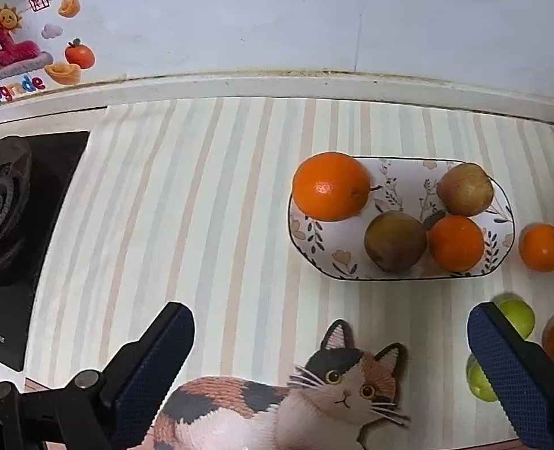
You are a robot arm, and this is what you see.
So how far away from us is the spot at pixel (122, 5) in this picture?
Somewhere near 38.8cm.
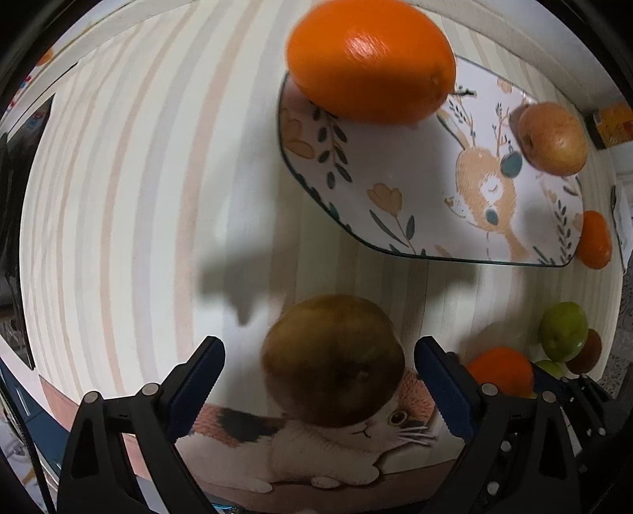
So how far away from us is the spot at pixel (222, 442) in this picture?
Somewhere near 14.6cm.
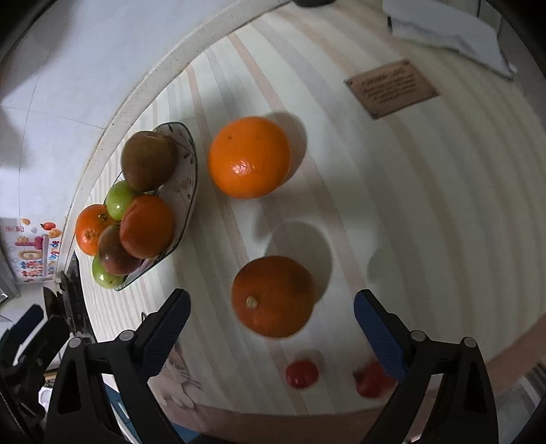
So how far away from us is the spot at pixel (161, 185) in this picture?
Somewhere near 22.3cm.
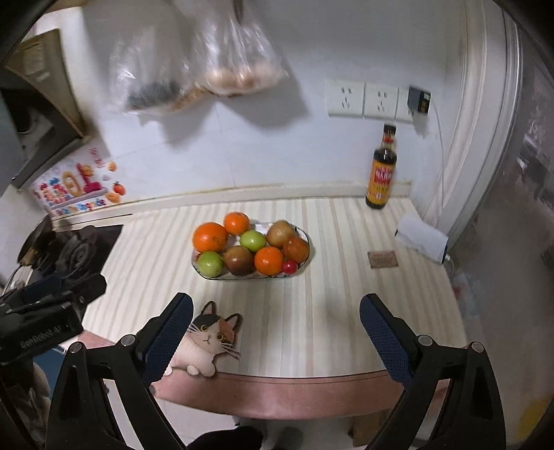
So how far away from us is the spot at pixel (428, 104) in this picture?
Somewhere near 33.1cm.
